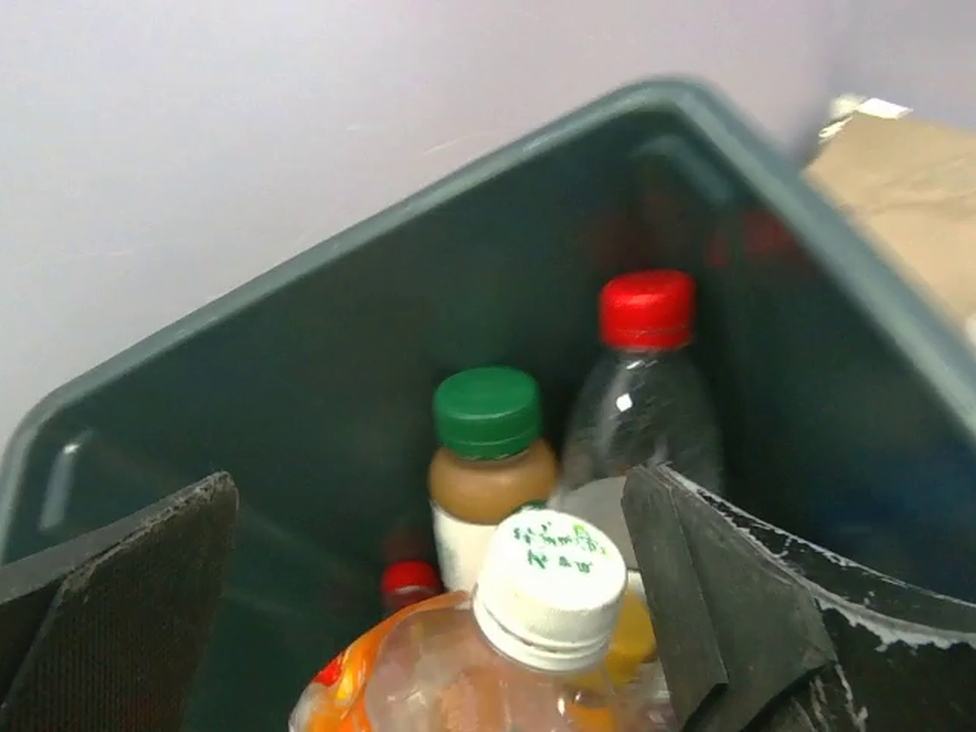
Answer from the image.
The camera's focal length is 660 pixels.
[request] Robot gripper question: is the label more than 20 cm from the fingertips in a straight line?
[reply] nope
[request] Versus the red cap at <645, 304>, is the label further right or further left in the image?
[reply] left
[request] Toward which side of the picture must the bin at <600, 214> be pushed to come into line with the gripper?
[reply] left
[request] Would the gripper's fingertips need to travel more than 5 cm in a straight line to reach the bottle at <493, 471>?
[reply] yep
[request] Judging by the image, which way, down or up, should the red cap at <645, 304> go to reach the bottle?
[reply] down
